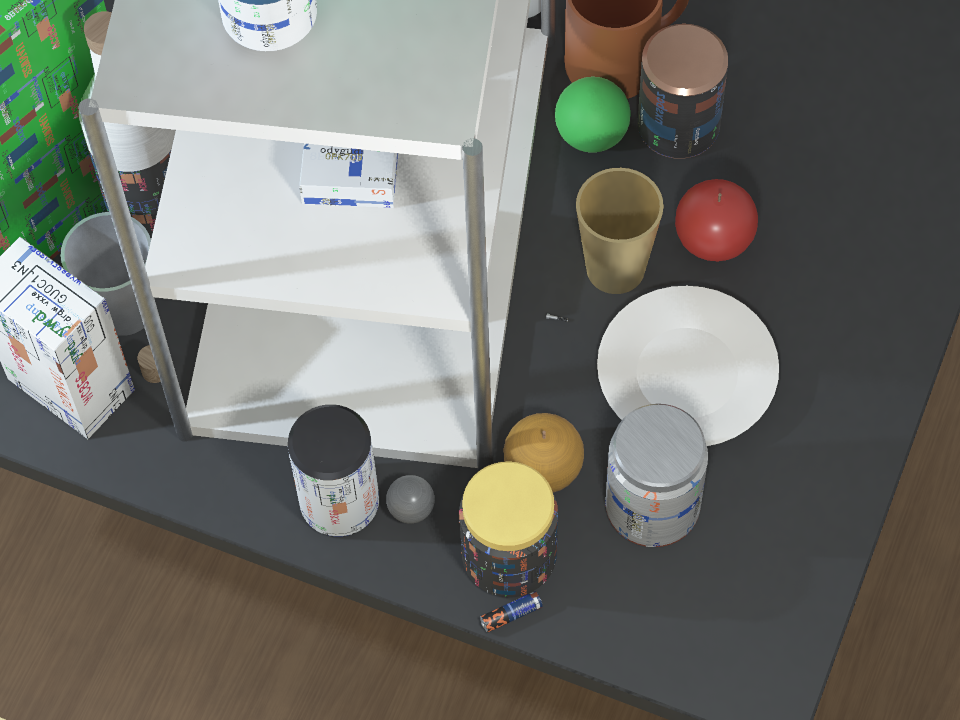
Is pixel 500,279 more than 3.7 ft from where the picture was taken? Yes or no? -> yes
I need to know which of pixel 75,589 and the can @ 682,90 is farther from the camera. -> pixel 75,589
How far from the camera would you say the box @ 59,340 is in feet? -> about 6.3 ft
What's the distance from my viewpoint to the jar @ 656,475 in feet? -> about 6.3 ft
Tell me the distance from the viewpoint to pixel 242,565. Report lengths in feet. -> about 9.7 ft
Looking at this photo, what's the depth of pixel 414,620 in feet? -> about 6.6 ft
